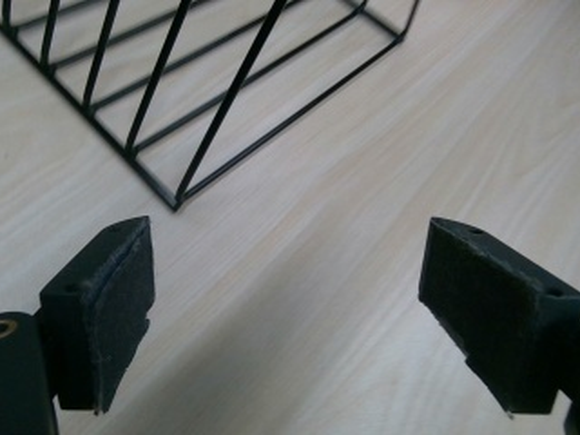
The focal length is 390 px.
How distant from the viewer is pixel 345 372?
0.521ft

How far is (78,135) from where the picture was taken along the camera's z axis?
6.76 inches

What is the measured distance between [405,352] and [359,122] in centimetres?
12.2

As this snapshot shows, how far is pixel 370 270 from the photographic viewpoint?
0.183 metres

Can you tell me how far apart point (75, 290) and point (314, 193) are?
0.141 meters

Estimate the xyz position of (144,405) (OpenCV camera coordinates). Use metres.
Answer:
(-0.051, 0.066, 0.134)

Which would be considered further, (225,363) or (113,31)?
(113,31)

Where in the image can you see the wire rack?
[178,194]

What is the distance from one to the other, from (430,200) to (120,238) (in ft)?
0.561

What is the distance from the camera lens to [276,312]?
0.162m

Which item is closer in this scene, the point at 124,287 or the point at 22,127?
the point at 124,287

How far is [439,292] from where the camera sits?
0.095 metres

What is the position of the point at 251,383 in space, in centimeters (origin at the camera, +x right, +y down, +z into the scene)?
(-1.5, 6.2, 14.7)

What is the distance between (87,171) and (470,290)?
15.4 cm

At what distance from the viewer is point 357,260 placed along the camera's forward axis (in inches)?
7.23

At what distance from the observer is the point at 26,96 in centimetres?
17.3

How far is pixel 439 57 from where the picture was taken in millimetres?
269

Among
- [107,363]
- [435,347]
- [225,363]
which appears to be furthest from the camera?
[435,347]
